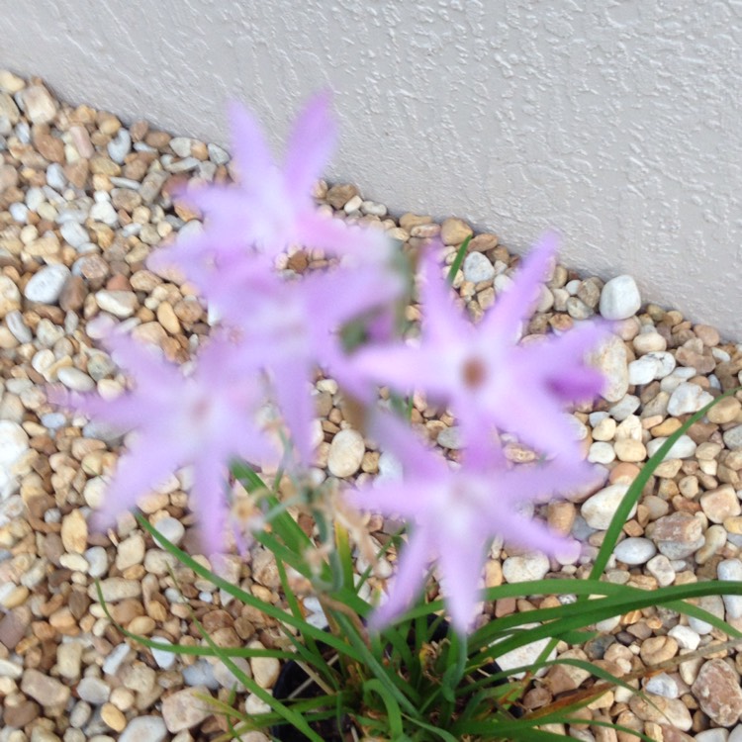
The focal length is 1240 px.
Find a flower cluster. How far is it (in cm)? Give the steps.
Position in the image: (310, 340)
Endpoints: (151, 265), (575, 487)
Span in pixels = √((575 − 151)² + (487 − 265)²) = 479 px
Real span ≈ 6.1 cm
Distance from the camera = focal length × real span ÷ span in pixels = 1240 × 6.1 ÷ 479 = 15.8 cm
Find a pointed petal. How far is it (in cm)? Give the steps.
Position in the image: (210, 501)
Endpoints: (207, 444), (213, 554)
Span in pixels = √((213 − 207)² + (554 − 444)²) = 110 px
Real span ≈ 1.4 cm
Distance from the camera = focal length × real span ÷ span in pixels = 1240 × 1.4 ÷ 110 = 15.8 cm
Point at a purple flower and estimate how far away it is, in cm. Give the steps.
Position in the image: (495, 363)
Endpoints: (360, 351), (598, 391)
Span in pixels = √((598 − 360)² + (391 − 351)²) = 241 px
Real span ≈ 3.0 cm
Distance from the camera = focal length × real span ÷ span in pixels = 1240 × 3.0 ÷ 241 = 15.4 cm
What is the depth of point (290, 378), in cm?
15.4
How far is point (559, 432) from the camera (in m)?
0.155
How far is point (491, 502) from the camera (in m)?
0.159
